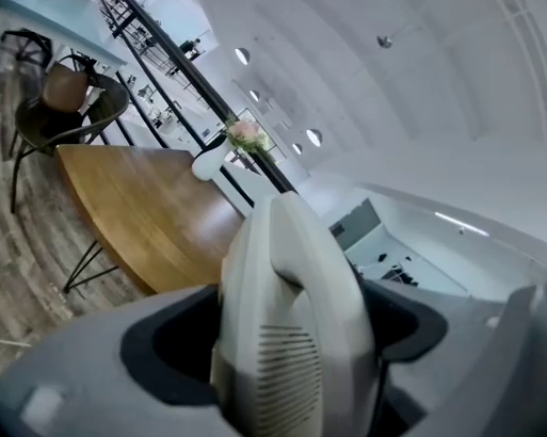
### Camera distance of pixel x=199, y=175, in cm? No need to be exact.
86

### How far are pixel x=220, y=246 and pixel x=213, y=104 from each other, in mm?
875

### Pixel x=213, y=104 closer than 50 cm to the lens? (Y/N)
N.

